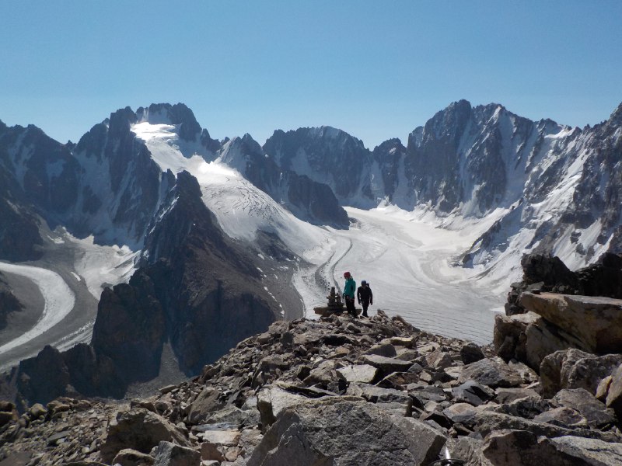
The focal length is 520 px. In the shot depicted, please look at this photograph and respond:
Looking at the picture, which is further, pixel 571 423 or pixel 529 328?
pixel 529 328

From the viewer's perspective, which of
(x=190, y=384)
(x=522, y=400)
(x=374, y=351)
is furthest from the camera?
(x=190, y=384)

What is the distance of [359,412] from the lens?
5.31m

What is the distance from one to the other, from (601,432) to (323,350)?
9.56m

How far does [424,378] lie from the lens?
978 cm

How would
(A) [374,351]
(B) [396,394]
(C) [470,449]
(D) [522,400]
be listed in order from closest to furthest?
(C) [470,449], (D) [522,400], (B) [396,394], (A) [374,351]

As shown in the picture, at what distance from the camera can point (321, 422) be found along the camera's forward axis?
5172 millimetres

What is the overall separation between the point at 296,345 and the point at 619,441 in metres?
10.6

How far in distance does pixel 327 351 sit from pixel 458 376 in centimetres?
530

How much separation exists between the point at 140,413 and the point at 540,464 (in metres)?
6.58

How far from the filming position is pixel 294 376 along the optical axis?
1190 centimetres

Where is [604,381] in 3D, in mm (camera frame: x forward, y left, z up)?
(6973, -3926, -1992)

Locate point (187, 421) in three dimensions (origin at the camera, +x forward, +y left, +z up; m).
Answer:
(11.30, 2.67, -4.09)

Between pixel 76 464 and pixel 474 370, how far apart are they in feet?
22.4

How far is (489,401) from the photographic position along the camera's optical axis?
26.8 feet

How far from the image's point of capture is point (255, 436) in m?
8.18

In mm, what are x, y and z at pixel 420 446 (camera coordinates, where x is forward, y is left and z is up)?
(5211, -1092, -2141)

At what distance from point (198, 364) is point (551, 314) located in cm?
7201

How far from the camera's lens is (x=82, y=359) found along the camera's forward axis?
2785 inches

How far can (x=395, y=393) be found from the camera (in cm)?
807

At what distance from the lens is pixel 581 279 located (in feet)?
50.9

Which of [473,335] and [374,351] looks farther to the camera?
[473,335]

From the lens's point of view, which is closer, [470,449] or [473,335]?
[470,449]
